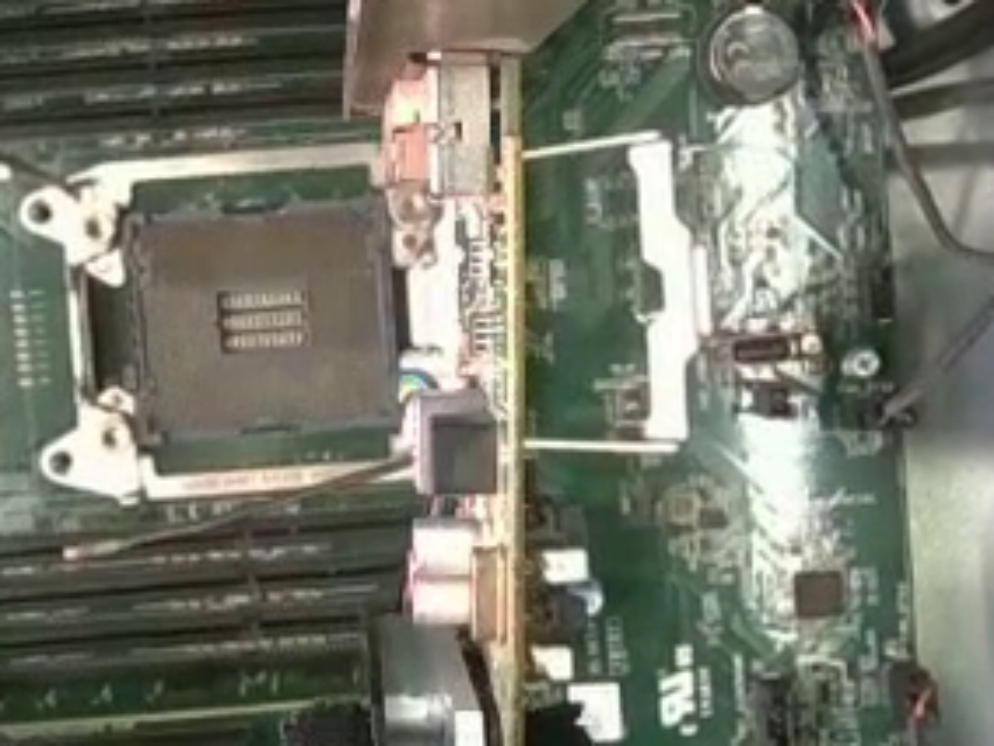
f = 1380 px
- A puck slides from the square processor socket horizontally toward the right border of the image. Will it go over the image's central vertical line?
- Yes.
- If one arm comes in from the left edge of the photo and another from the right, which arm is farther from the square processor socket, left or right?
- Right.
